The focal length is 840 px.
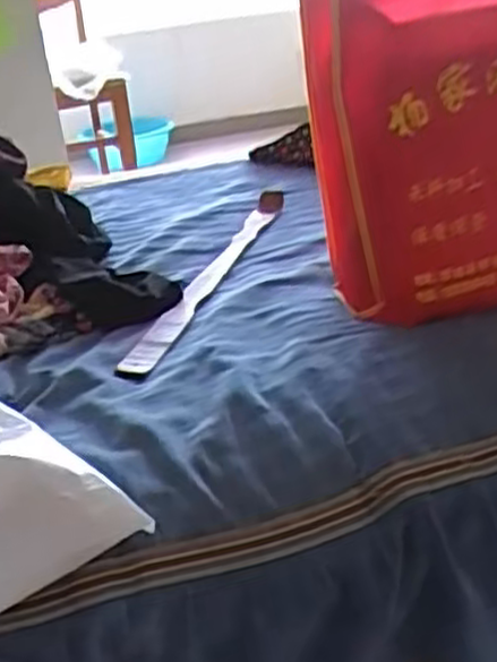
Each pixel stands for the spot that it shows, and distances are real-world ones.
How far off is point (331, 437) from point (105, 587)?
21.2 cm

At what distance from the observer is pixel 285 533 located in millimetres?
606

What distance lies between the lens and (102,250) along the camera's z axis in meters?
1.078

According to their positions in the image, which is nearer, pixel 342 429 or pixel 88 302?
pixel 342 429

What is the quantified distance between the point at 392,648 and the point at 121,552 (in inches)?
8.73

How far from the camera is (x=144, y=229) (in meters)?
1.153

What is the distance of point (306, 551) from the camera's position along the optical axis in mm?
598

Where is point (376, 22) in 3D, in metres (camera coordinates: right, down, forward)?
(0.106, -0.256, 0.726)

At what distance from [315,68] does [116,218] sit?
46.8cm

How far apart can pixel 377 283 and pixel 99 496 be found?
0.382m

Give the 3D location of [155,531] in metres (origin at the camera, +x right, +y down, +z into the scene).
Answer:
(-0.066, 0.141, 0.584)

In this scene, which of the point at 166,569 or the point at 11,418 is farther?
the point at 11,418

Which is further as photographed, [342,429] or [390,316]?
[390,316]

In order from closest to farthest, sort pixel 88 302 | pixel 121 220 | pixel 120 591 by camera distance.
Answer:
1. pixel 120 591
2. pixel 88 302
3. pixel 121 220

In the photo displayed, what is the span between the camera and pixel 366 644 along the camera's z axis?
2.039ft

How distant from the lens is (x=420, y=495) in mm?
616

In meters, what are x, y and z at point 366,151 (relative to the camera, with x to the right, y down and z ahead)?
(0.107, -0.163, 0.782)

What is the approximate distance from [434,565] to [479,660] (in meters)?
0.098

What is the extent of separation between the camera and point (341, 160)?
0.855 meters

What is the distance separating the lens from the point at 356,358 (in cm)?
73.7

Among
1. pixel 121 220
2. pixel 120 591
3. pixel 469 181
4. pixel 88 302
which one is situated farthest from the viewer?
pixel 121 220

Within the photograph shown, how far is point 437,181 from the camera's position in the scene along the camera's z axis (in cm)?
78.5
